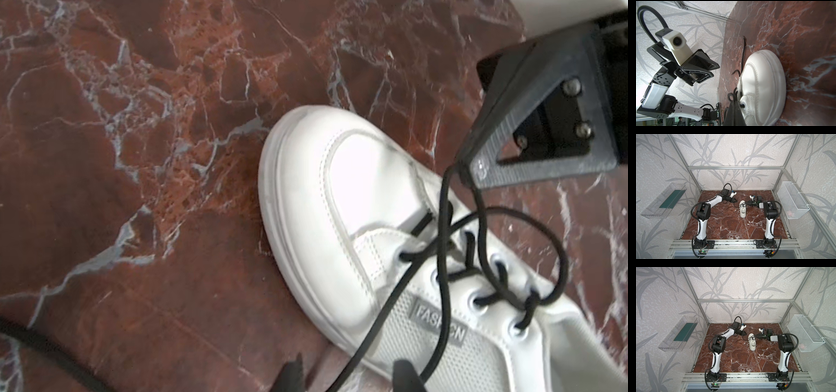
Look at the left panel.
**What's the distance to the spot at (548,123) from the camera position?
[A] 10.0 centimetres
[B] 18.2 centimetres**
B

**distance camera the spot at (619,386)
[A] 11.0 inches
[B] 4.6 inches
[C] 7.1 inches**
C

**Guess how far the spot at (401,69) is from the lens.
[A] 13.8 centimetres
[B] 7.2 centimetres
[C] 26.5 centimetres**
C

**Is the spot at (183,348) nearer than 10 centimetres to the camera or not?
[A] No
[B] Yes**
A

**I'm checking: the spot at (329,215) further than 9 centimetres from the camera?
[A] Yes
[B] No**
A

